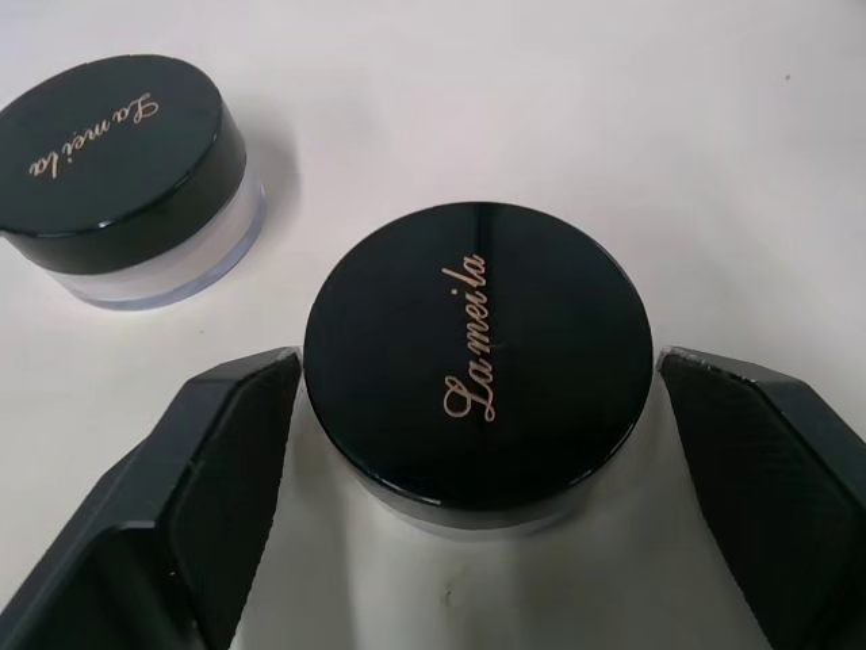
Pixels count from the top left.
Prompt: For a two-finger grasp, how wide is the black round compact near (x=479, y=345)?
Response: 5.1 centimeters

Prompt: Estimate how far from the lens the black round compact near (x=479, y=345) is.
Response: 8.0 centimeters

